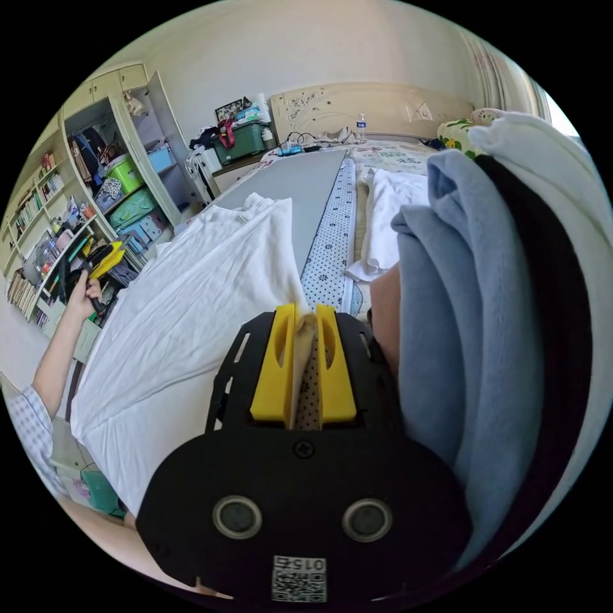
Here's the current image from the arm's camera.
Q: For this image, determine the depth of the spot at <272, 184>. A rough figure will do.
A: Around 66 centimetres.
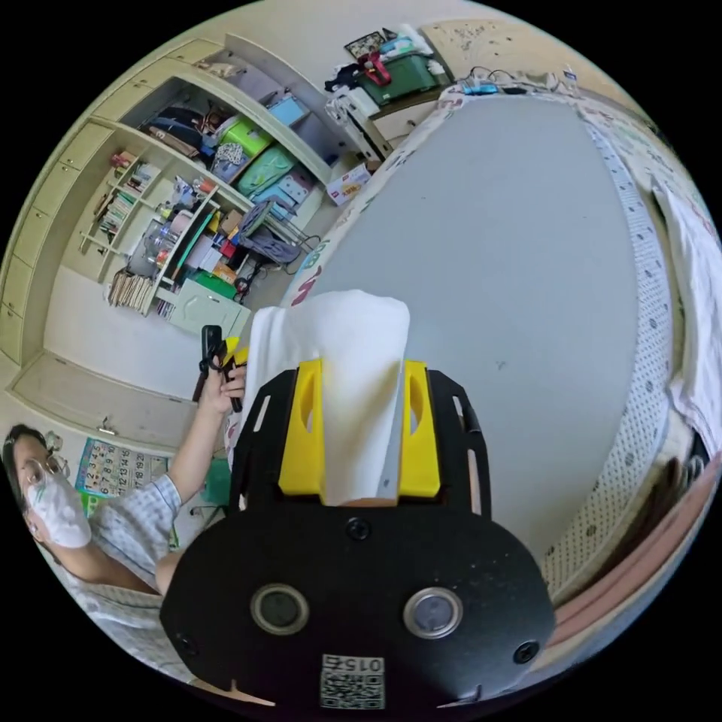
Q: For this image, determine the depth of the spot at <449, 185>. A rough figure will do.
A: Around 32 centimetres.
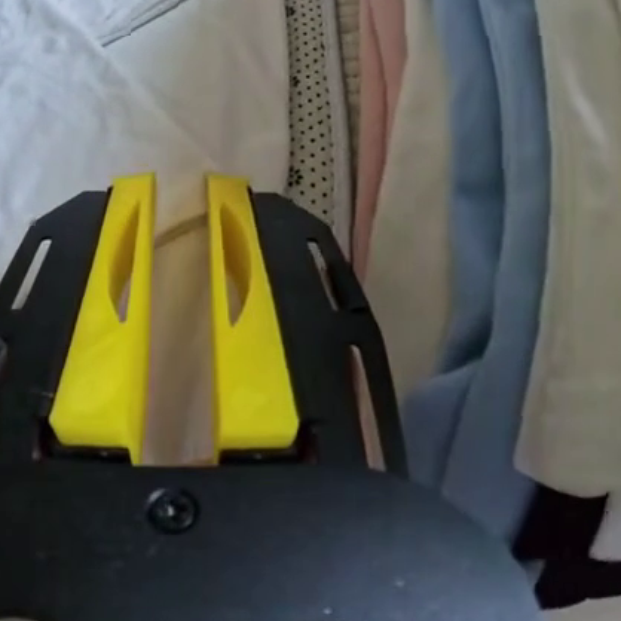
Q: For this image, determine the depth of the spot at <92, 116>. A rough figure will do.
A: Around 25 centimetres.
